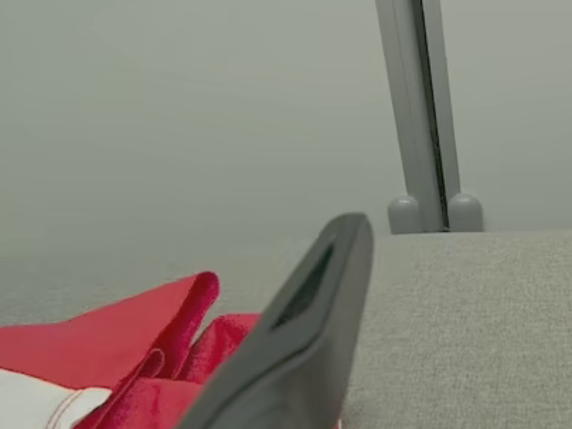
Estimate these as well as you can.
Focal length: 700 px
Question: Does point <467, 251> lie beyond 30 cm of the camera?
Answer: Yes.

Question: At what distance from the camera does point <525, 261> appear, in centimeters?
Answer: 40.3 cm.

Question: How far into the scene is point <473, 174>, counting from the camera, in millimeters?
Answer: Roughly 754 mm from the viewpoint.

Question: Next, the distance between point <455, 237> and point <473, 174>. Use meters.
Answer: That's roughly 0.320 m.

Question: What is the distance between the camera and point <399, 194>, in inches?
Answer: That's 31.5 in.

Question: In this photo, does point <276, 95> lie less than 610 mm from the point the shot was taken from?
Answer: No.

